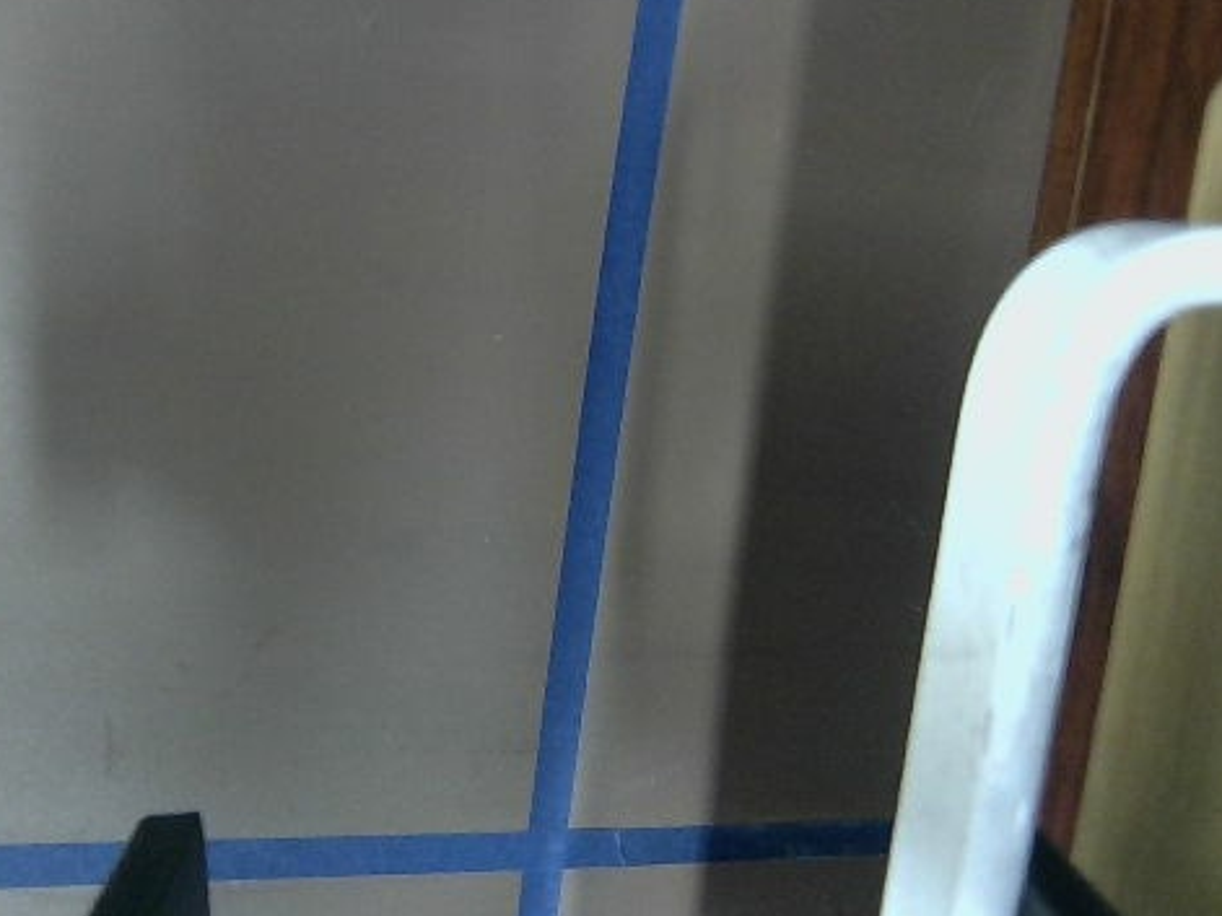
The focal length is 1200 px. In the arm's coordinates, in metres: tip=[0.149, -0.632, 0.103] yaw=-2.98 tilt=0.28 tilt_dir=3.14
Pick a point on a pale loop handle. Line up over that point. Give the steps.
Pale loop handle: pixel (1023, 554)
Going straight down, the gripper lands at: (396, 589)
Gap right in the picture ≈ 0.044 m
Gap up in the picture ≈ 0.042 m
Picture right, in the arm's axes = (cos(yaw), sin(yaw)) = (cos(-2.98), sin(-2.98)) = (-0.987, -0.161)
Picture up, in the arm's axes = (-sin(yaw), cos(yaw)) = (0.161, -0.987)
Move = gap right * picture right + gap up * picture up = 0.044 * (-0.987, -0.161) + 0.042 * (0.161, -0.987) = (-0.037, -0.049) m
New position = tip + move = (0.149, -0.632) + (-0.037, -0.049) = (0.112, -0.681) m
Distance to move = sqrt((-0.037)^2 + (-0.049)^2) = 0.061 m
Already lined up (within 0.02 m)? 0.061 >= 0.02, so no
